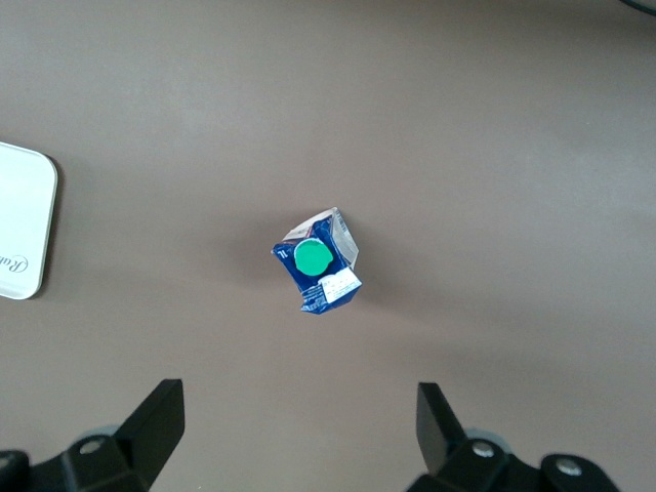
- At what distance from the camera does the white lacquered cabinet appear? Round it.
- I can't tell, because I don't see any white lacquered cabinet.
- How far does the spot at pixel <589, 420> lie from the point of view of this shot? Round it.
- Judging by eye, the spot at pixel <589, 420> is 57 centimetres from the camera.
